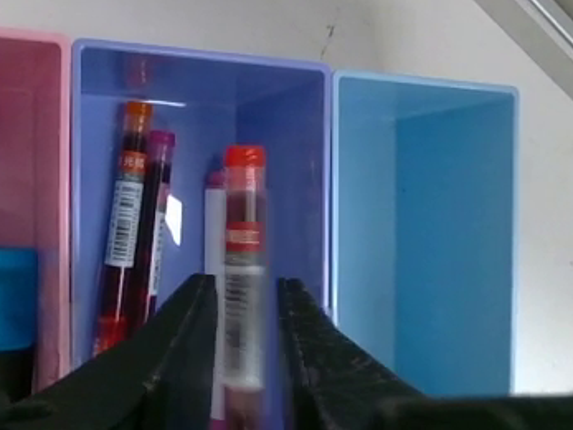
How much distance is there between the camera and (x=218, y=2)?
0.254m

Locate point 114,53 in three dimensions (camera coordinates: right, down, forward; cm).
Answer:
(-4.5, -4.2, 16.8)

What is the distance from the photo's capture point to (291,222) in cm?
21.0

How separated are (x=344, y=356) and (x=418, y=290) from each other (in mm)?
182

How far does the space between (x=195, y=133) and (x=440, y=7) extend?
0.138 metres

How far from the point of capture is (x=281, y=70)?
0.188 metres

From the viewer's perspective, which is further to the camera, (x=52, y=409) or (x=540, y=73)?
(x=540, y=73)

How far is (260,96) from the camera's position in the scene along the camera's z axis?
0.742ft

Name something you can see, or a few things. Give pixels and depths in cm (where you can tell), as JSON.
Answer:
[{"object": "light blue box", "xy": [448, 240], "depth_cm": 25.3}, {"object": "thin red pen", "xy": [243, 224]}]

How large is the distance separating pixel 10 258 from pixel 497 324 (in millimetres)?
166

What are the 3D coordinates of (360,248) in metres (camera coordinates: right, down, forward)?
(0.031, 0.014, 0.277)

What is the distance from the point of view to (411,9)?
0.970 feet

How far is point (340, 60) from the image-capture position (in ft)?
0.914

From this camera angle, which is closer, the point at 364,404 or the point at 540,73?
the point at 364,404

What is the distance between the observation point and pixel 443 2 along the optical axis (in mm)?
304

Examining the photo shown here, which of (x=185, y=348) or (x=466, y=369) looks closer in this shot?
(x=185, y=348)

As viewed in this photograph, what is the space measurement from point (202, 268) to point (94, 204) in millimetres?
47

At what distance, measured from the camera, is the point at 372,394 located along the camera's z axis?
0.261 ft
